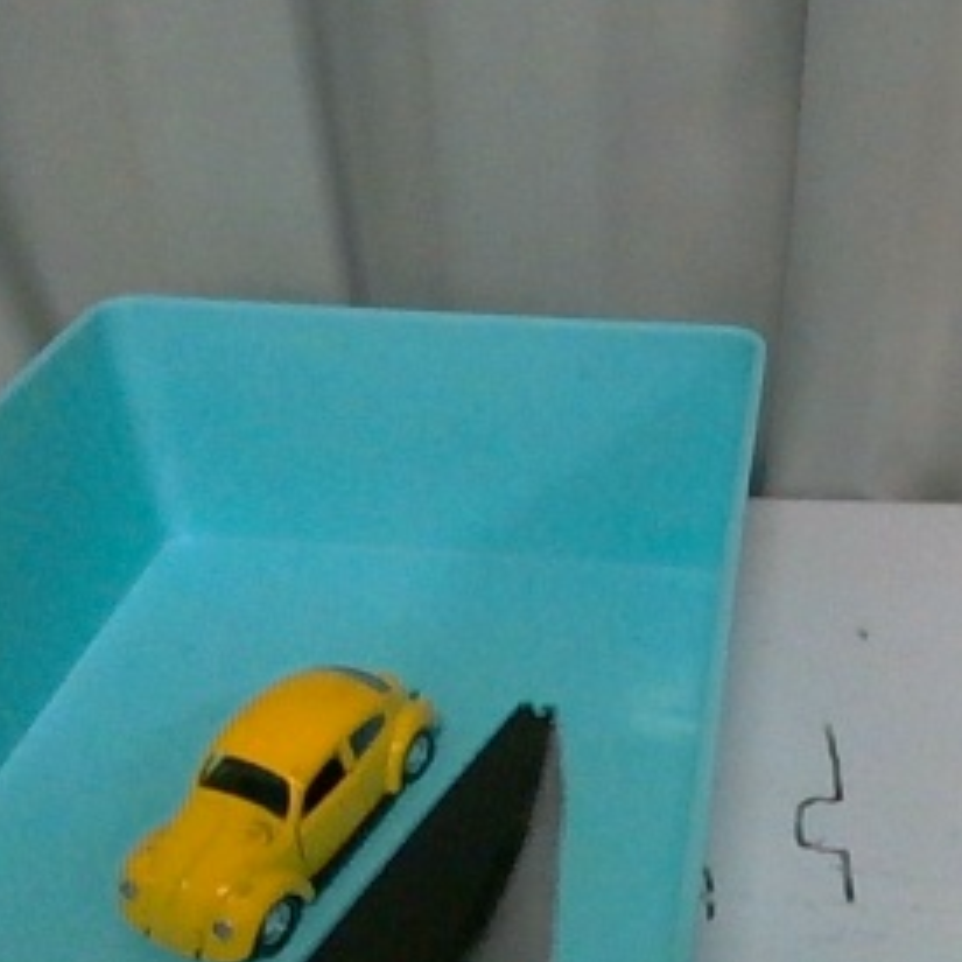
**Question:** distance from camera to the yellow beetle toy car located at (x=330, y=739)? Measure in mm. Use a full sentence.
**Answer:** Along the camera's viewing axis, the yellow beetle toy car located at (x=330, y=739) is 399 mm out.

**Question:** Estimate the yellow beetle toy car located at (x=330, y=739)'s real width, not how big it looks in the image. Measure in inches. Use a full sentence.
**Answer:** Width-wise, the yellow beetle toy car located at (x=330, y=739) comes in at 1.8 in.

